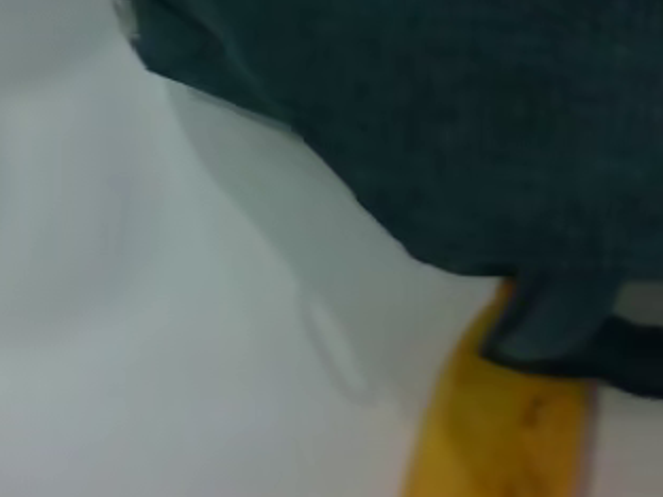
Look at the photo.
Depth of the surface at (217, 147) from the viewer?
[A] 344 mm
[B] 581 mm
A
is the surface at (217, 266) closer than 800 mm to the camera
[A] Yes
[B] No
A
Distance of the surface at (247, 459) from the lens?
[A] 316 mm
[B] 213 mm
A
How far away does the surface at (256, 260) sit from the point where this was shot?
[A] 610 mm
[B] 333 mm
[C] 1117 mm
B
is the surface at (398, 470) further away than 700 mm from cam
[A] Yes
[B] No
B
